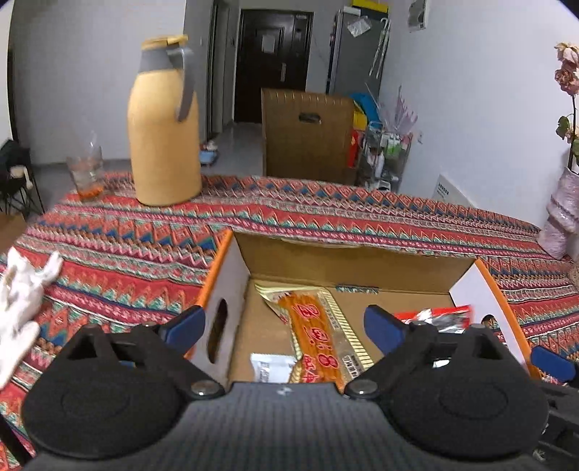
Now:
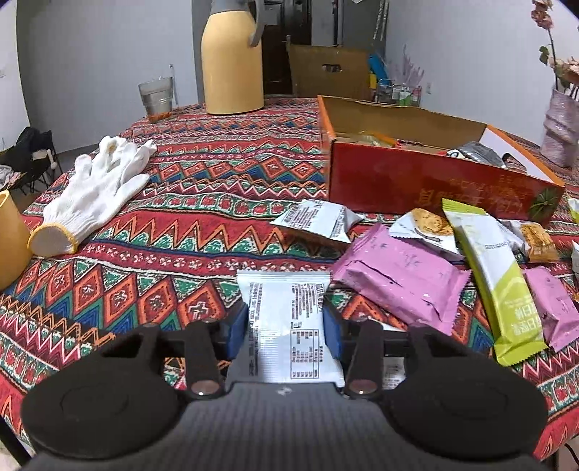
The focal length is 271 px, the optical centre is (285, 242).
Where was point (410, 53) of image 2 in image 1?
[404, 96]
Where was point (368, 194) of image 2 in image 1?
hidden
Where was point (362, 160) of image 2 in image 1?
hidden
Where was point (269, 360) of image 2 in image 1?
out of view
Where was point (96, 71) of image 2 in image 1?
[84, 86]
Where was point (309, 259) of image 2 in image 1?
out of view
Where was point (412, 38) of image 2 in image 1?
[408, 79]
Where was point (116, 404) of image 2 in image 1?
on the gripper
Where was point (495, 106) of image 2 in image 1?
[490, 169]
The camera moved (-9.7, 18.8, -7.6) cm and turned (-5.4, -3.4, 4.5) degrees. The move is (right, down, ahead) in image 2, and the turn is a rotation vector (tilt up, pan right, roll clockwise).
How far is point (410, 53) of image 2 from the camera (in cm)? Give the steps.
In image 1: (404, 96)
Lens distortion: too large to triangulate
Depth by eye ≈ 175.1 cm
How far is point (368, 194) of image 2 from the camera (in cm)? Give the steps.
In image 1: hidden, so can't triangulate
Depth by eye ≈ 23.9 cm
